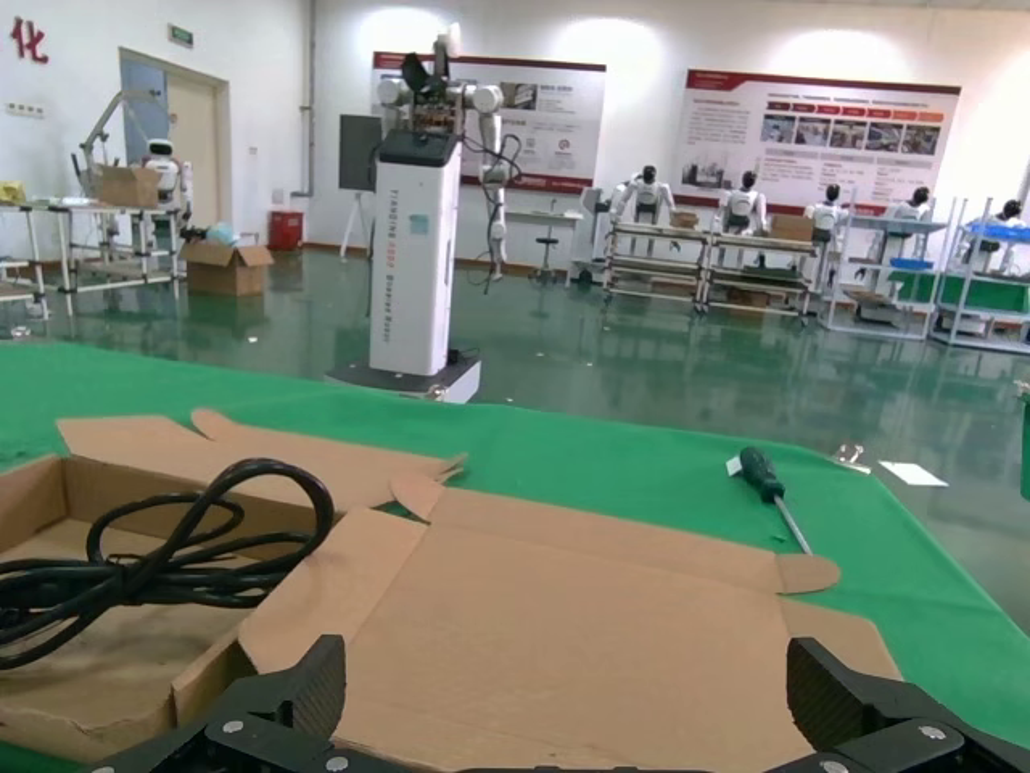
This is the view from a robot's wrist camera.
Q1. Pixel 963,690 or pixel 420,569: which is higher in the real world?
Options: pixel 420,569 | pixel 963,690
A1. pixel 420,569

